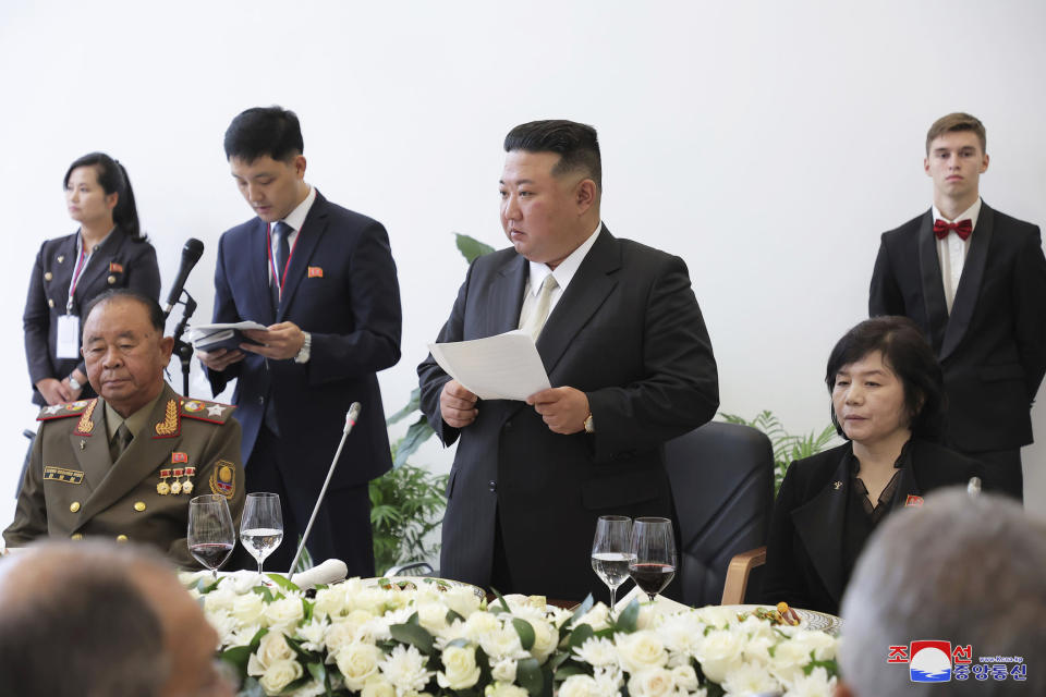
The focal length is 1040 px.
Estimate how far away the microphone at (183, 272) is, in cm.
406.6
